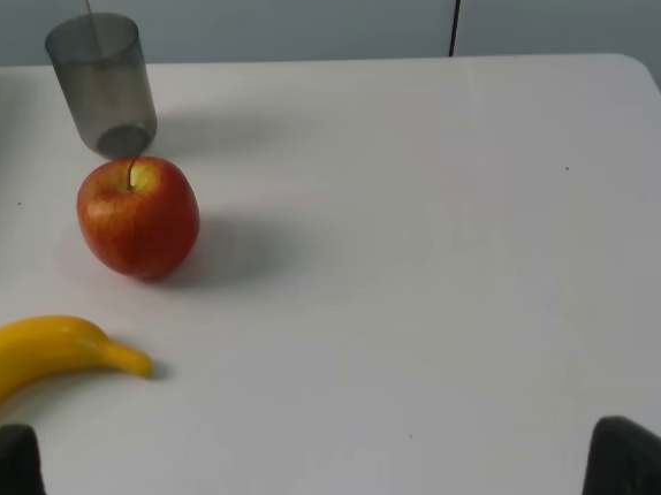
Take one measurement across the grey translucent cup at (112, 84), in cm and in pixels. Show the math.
Real size: about 6.4 cm
Edges: (65, 95), (146, 77)
Apparent size = sqrt((146 - 65)^2 + (95 - 77)^2) = 83 px
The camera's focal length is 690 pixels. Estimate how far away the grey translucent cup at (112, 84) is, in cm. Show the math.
Depth = focal length * real size / apparent size = 690 * 6.4 / 83 = 53.2 cm
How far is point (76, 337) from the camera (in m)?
0.425
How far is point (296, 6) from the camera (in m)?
0.662
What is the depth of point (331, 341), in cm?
44.0
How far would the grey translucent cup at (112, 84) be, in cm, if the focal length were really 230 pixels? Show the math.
Depth = focal length * real size / apparent size = 230 * 6.4 / 83 = 17.7 cm
